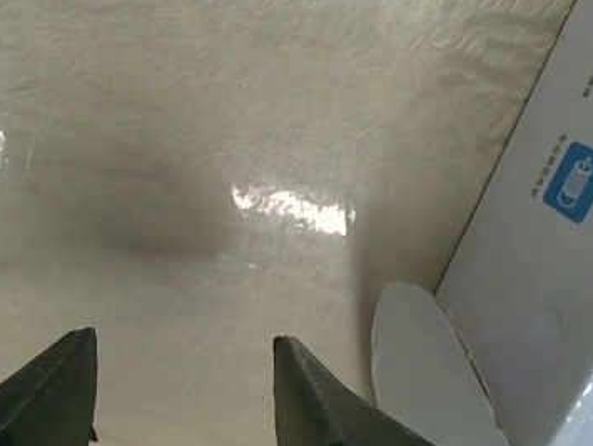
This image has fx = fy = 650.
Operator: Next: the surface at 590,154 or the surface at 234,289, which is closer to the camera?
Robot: surface at 590,154
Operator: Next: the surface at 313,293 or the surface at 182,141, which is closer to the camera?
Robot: surface at 182,141
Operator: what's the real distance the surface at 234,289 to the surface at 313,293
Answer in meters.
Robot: 0.023
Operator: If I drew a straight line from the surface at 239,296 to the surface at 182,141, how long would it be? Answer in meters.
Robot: 0.048
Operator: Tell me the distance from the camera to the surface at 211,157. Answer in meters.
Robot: 0.162
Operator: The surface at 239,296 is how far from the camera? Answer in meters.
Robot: 0.181
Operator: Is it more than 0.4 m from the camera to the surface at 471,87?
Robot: No.
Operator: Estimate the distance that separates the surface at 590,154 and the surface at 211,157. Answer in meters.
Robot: 0.087
